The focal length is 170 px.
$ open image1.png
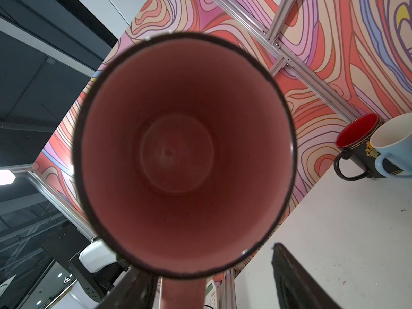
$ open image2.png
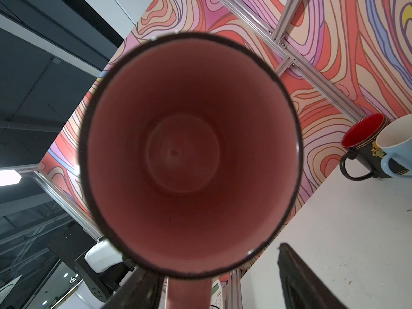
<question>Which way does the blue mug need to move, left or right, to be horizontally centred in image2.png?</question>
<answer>left</answer>
